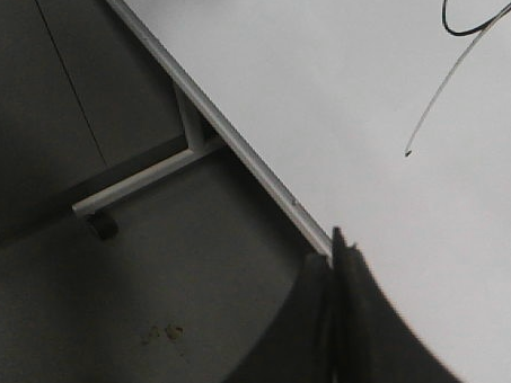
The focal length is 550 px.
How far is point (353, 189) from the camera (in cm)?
44.3
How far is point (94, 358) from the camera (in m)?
1.110
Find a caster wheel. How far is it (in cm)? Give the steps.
Location: (102, 224)
Opposite edges: (92, 215), (112, 235)
Size in the image = sqrt((112 - 92)**2 + (235 - 215)**2) = 28 px
Real size ~ 6.4 cm
Distance from the camera = focal length * real size / size in the image = 550 * 6.4 / 28 = 125.7 cm
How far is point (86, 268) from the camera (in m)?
1.241
